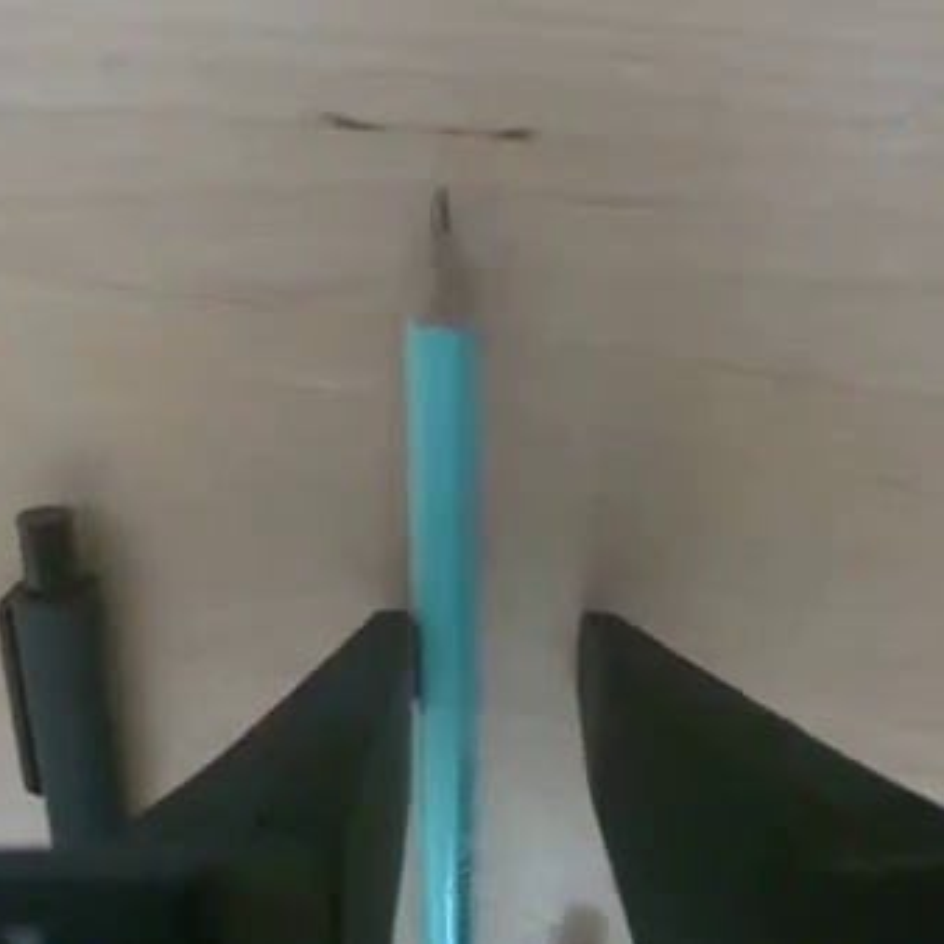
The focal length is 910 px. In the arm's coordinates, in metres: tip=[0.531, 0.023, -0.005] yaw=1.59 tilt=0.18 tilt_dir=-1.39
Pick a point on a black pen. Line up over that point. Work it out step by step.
Black pen: at (54, 685)
Going straight down, the gripper lands at: (515, 656)
Gap right in the image ≈ -0.055 m
Gap up in the image ≈ -0.005 m
Image right, in the arm's axes = (cos(yaw), sin(yaw)) = (cos(1.59), sin(1.59)) = (-0.019, 1.000)
Image up, in the arm's axes = (-sin(yaw), cos(yaw)) = (-1.000, -0.019)
Move = gap right · image right + gap up · image up = -0.055 · (-0.019, 1.000) + (-0.005) · (-1.000, -0.019) = (0.006, -0.055) m
Target = tip + move = (0.531, 0.023) + (0.006, -0.055) = (0.537, -0.032) m
Length of the move = √(0.006² + (-0.055)²) = 0.055 m
Lined up to begin with (within 0.02 m)? 0.055 ≥ 0.02, so no
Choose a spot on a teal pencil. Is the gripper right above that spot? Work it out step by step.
Teal pencil: at (437, 476)
Going straight down, the gripper lands at: (515, 656)
Gap right in the image ≈ -0.010 m
Gap up in the image ≈ 0.022 m
Image right, in the arm's axes = (cos(yaw), sin(yaw)) = (cos(1.59), sin(1.59)) = (-0.019, 1.000)
Image up, in the arm's axes = (-sin(yaw), cos(yaw)) = (-1.000, -0.019)
Move = gap right · image right + gap up · image up = -0.010 · (-0.019, 1.000) + 0.022 · (-1.000, -0.019) = (-0.022, -0.010) m
Target = tip + move = (0.531, 0.023) + (-0.022, -0.010) = (0.509, 0.013) m
Length of the move = √((-0.022)² + (-0.010)²) = 0.024 m
Lined up (within 0.02 m)? 0.024 ≥ 0.02, so no
